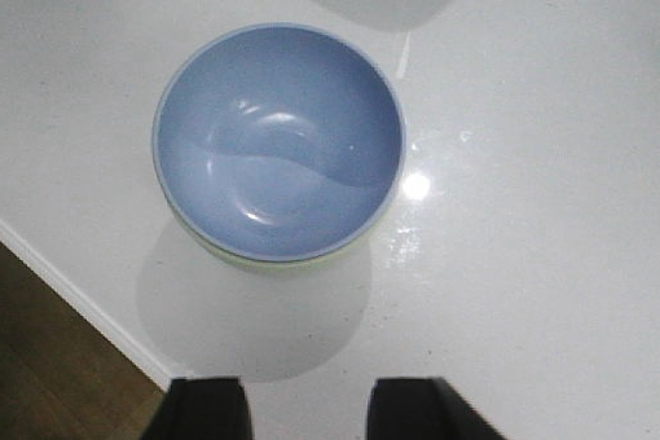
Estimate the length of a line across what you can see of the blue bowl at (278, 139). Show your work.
Physical size ≈ 13.4 cm
Edge pixels: (153, 143), (403, 143)
Apparent size = 403 - 153 = 250 px
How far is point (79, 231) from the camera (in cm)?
40.5
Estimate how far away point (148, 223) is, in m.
0.41
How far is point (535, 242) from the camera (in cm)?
39.6
